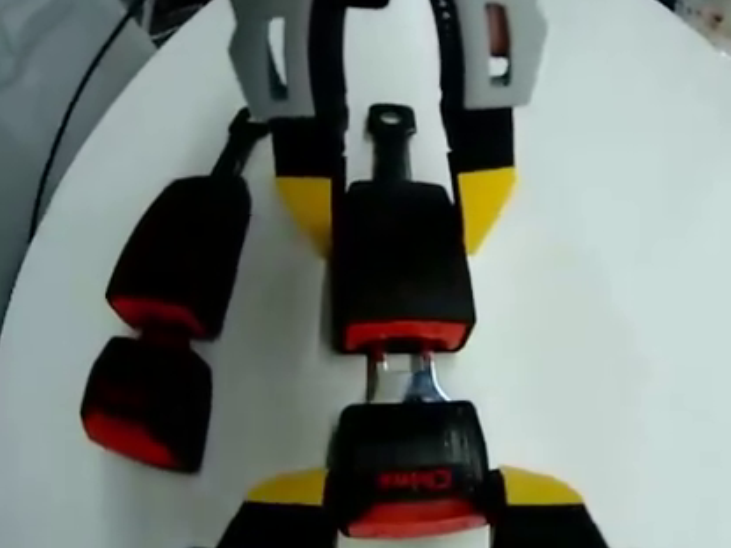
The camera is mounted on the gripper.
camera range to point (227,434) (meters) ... 0.13
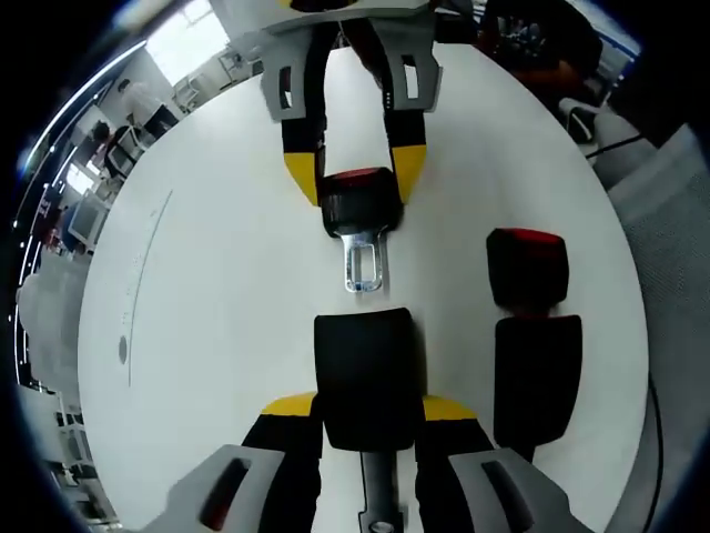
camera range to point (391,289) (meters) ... 0.15
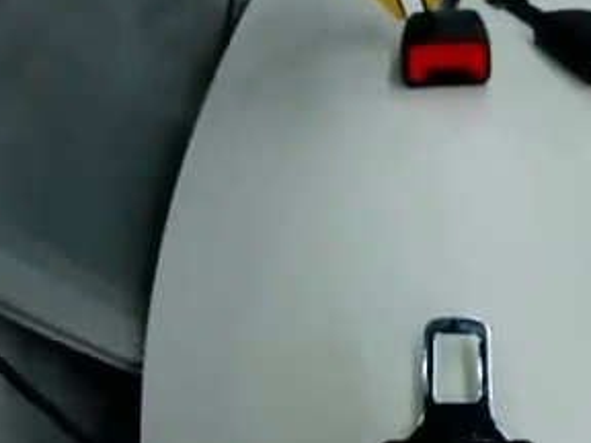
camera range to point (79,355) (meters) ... 0.18
